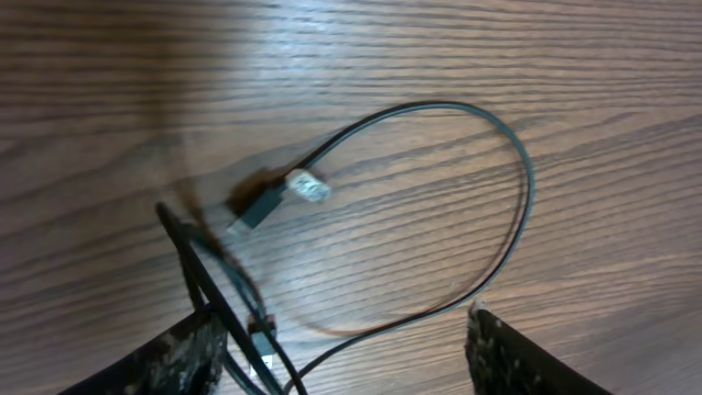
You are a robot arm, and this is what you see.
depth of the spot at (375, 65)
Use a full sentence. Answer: From where the picture was taken, the spot at (375, 65) is about 6.3 in away.
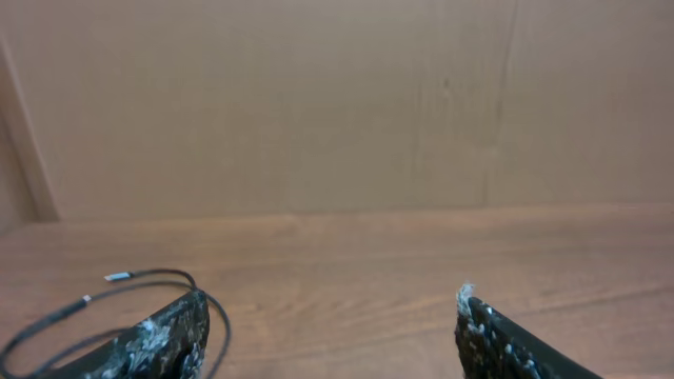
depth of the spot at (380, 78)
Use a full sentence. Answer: From where the picture was taken, the spot at (380, 78) is about 22.7 in away.
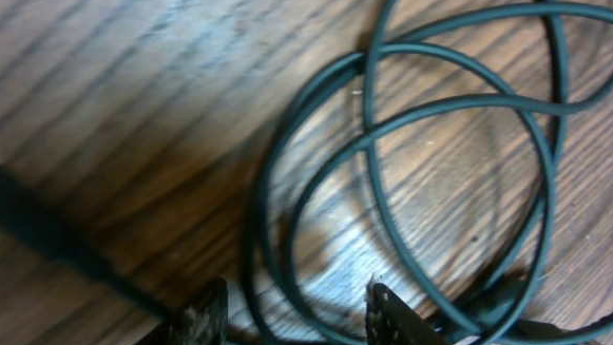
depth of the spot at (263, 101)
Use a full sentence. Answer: From where the picture was taken, the spot at (263, 101) is about 3.7 in away.
